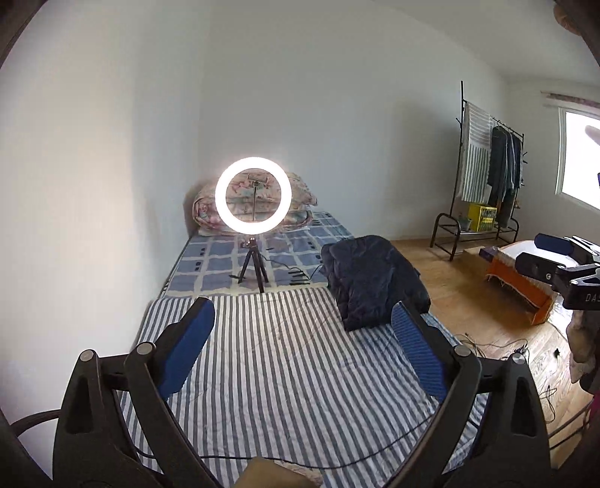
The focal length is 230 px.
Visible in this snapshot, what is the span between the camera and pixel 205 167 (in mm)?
1626

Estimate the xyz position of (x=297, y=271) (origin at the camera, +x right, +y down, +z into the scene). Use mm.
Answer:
(-13, 149, 1023)

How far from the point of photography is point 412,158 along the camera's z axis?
6.421 ft

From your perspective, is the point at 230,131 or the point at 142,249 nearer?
the point at 142,249

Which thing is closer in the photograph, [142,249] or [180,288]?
[142,249]

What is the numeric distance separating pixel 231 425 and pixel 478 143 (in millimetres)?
2625

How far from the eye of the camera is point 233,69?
54.09 inches

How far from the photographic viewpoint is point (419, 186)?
208.3 cm

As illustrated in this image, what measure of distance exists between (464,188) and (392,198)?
0.750m

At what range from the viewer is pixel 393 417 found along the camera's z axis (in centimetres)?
38.5

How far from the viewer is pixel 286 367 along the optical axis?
21.06 inches

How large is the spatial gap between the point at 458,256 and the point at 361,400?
2.030 metres

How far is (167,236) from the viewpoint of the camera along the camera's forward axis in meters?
0.947

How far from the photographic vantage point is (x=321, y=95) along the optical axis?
1.597 meters

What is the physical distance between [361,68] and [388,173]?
100.6cm

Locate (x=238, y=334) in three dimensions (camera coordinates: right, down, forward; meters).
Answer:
(-0.185, 0.287, 0.632)

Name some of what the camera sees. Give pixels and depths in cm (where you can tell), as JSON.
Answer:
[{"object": "clothes rack", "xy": [459, 229], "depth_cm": 173.2}, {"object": "striped bed", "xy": [285, 360], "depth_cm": 55.5}, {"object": "dark navy puffer jacket", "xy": [373, 280], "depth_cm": 68.5}, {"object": "lit ring light", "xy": [253, 199]}, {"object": "orange box", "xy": [525, 278]}, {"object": "cable", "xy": [297, 464]}]

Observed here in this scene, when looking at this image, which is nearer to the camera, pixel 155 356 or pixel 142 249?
pixel 155 356
